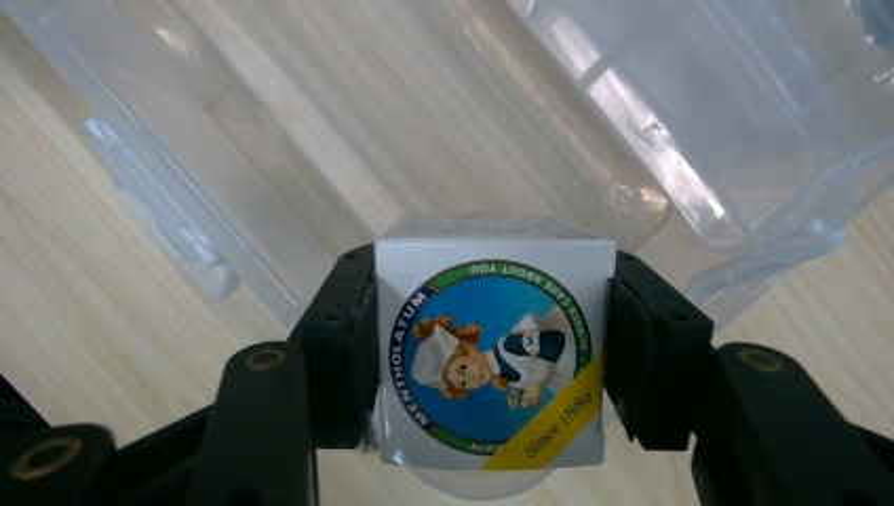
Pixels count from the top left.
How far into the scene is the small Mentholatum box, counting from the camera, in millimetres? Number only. 80
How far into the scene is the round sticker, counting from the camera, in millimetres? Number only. 81
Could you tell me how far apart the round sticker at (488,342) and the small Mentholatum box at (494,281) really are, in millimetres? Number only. 11
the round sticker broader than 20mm Yes.
